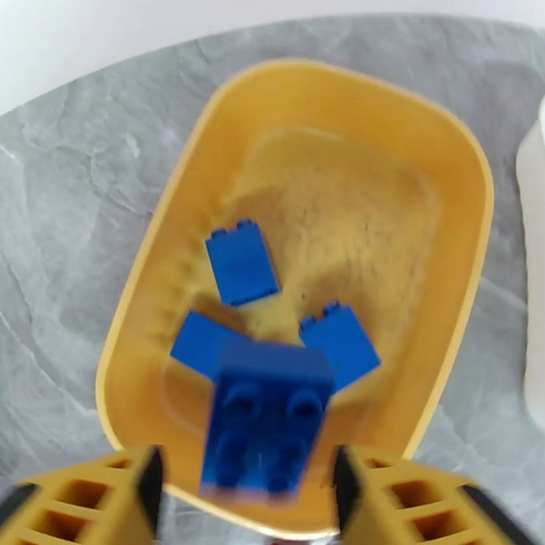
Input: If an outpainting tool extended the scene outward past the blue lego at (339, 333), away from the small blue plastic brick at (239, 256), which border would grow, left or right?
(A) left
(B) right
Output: B
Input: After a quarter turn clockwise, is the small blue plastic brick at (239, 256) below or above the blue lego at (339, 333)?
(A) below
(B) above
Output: B
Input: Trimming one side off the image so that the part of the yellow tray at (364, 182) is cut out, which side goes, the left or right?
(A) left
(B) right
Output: B
